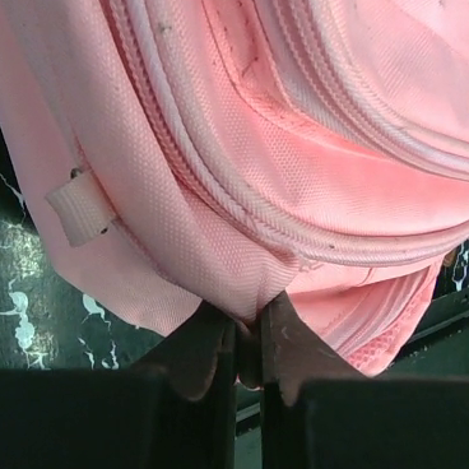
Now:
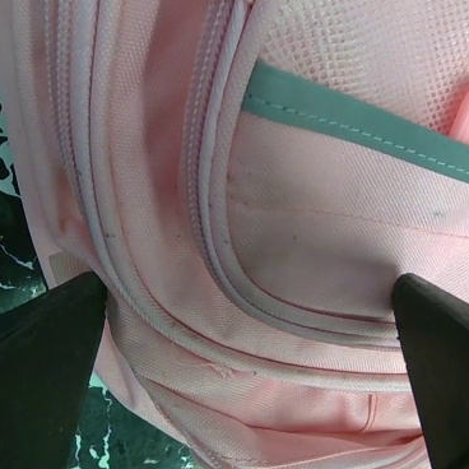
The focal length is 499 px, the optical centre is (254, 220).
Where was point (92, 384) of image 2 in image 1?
[92, 311]
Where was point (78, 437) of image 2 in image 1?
[90, 355]
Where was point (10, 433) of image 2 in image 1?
on the gripper
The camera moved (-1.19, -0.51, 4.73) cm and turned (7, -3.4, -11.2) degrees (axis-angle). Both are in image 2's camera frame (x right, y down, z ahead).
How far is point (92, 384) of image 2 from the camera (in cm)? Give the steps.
Same point in image 1: (92, 311)
Lens distortion: small
Corrected for the turn = (92, 311) rotated by (-7, 3.4, 11.2) degrees = (100, 342)
Shift in y = 342 - 384 = -42 px
Pixels from centre = 342 - 220 = 122 px
Depth = (focal length * move down - pixels from centre * move ahead) / shift = (499 * (-0.51) - 122 * 4.73) / (-42) = (-254.49 - 577.06) / (-42) = -831.55 / (-42) = 19.8 cm
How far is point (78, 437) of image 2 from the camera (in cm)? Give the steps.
Same point in image 1: (90, 355)
Lens distortion: small
Corrected for the turn = (90, 355) rotated by (-7, 3.4, 11.2) degrees = (87, 386)
Shift in y = 386 - 437 = -51 px
Pixels from centre = 386 - 220 = 166 px
Depth = (focal length * move down - pixels from centre * move ahead) / shift = (499 * (-0.51) - 166 * 4.73) / (-51) = (-254.49 - 785.18) / (-51) = -1039.67 / (-51) = 20.4 cm
